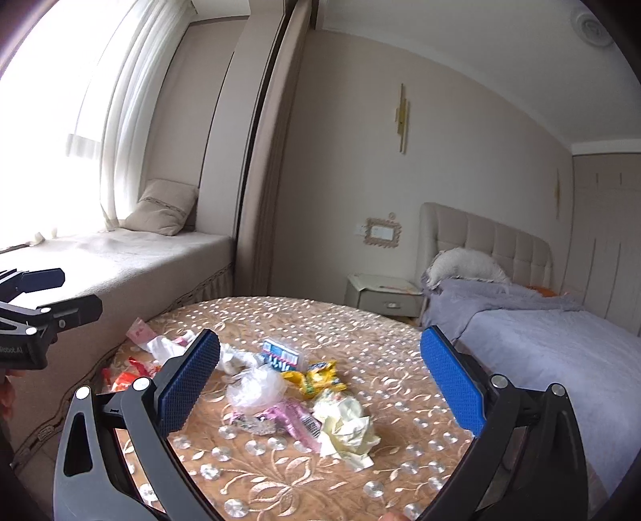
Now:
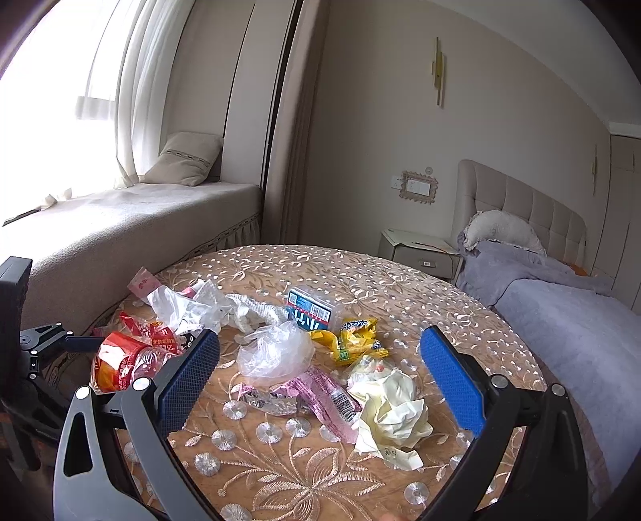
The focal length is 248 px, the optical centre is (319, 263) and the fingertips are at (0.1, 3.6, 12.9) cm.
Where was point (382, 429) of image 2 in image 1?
[339, 439]
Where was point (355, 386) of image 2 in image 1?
[318, 411]
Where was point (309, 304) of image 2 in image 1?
[280, 351]
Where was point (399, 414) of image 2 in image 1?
[350, 427]
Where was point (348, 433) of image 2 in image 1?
[316, 445]
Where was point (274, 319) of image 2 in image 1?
[252, 363]
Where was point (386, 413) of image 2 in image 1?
[340, 427]
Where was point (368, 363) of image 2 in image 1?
[328, 394]
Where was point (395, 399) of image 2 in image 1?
[346, 417]
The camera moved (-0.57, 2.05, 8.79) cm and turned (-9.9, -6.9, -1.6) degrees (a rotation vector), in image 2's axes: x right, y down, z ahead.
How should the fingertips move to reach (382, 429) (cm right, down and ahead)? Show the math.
Match in image 1: (339, 439)
Lens distortion: too large to triangulate
Estimated depth ≈ 16.5 cm
Right of the camera ≈ 5.2 cm
Down from the camera ≈ 13.7 cm
Offset = (right, down, depth) - fingertips = (5.2, 13.7, 16.5) - (0.1, 3.6, 12.9) = (5.1, 10.1, 3.6) cm
Between the fingers? no
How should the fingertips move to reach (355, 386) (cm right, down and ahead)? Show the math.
Match in image 1: (318, 411)
Lens distortion: too large to triangulate
Estimated depth ≈ 23.1 cm
Right of the camera ≈ 3.7 cm
Down from the camera ≈ 12.8 cm
Offset = (right, down, depth) - fingertips = (3.7, 12.8, 23.1) - (0.1, 3.6, 12.9) = (3.6, 9.2, 10.2) cm
Between the fingers? no
